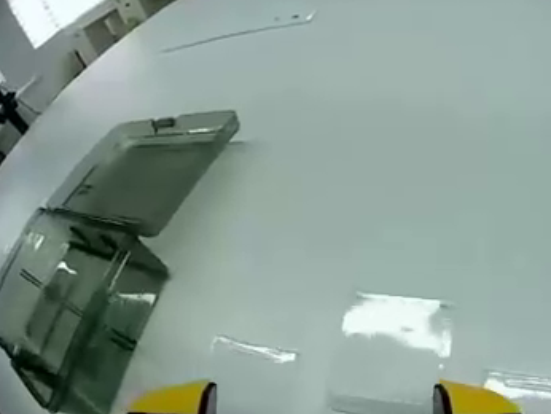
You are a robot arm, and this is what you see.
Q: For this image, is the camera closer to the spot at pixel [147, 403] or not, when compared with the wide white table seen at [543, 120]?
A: yep
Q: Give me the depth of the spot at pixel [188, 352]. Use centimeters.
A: 17.2 centimetres
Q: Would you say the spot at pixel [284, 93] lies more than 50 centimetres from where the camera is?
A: nope
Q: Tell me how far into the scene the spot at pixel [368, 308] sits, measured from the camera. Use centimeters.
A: 15.5 centimetres
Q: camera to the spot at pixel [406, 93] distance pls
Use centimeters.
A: 25.3 centimetres
